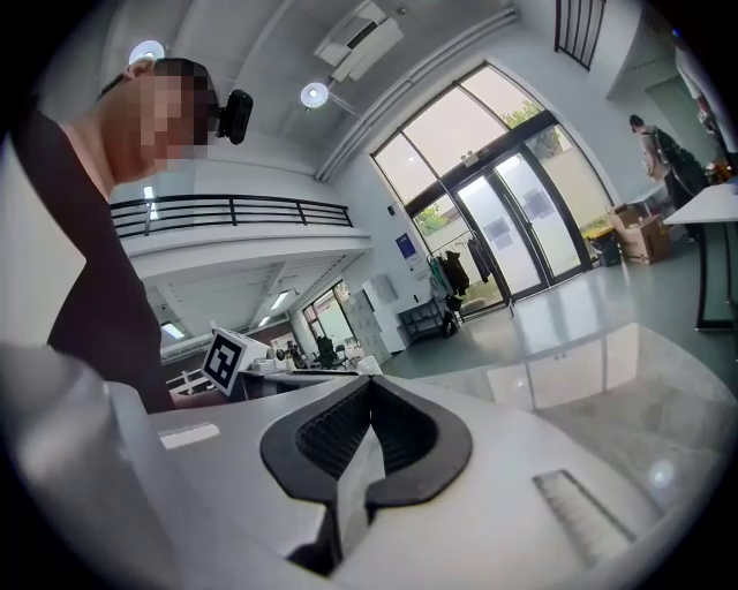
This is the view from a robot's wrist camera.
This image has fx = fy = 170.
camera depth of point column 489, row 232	2.61 m
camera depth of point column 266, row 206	2.55 m
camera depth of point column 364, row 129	2.86 m
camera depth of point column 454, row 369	1.82 m
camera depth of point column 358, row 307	3.90 m
